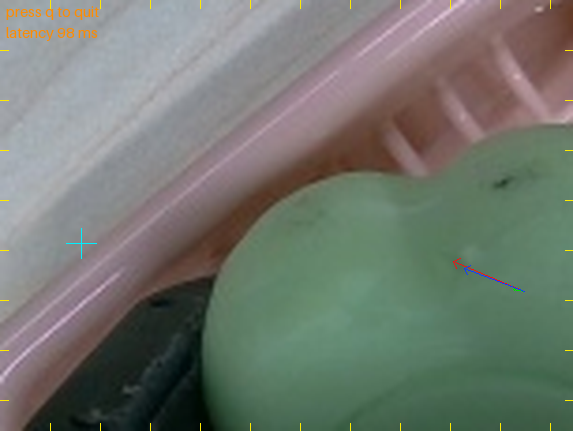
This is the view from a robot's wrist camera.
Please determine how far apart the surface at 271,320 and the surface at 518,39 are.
Around 0.076 m.
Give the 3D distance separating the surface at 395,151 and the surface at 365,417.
It comes to 0.068 m.
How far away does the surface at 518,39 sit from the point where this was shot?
0.128 m.
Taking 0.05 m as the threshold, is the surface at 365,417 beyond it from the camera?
yes
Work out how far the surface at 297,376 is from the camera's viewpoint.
Close to 0.072 m.
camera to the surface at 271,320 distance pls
Approximately 0.073 m.
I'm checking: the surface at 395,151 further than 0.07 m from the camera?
yes
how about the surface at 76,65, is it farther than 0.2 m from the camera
no
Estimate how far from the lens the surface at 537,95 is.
Roughly 0.128 m from the viewpoint.
